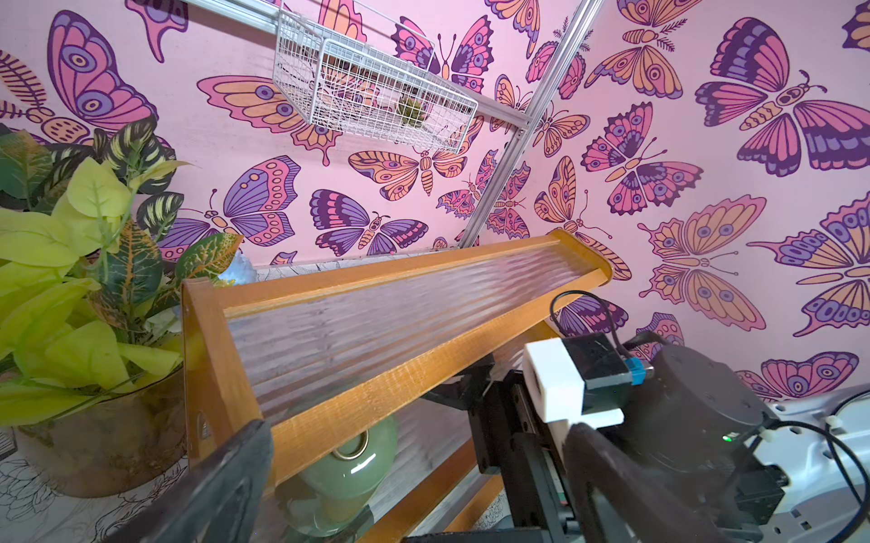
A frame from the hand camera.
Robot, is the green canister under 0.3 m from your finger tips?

Yes.

